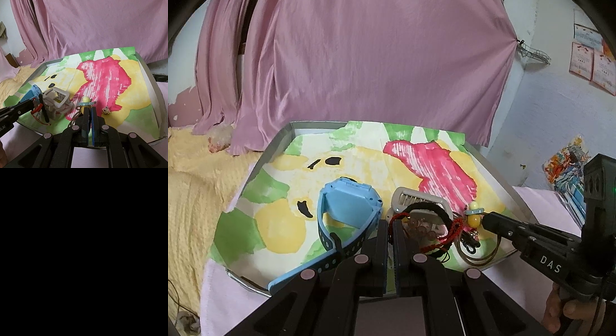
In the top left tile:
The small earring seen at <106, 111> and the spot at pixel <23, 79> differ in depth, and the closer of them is the small earring seen at <106, 111>.
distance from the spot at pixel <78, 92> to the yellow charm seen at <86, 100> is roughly 6.8 cm
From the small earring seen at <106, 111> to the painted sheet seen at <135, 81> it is 9.7 cm.
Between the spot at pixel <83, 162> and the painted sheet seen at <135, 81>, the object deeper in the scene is the painted sheet seen at <135, 81>.
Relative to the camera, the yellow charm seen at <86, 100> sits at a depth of 13.3 cm.
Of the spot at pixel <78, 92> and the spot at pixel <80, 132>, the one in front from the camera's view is the spot at pixel <80, 132>.
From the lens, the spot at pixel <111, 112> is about 14.0 cm away.
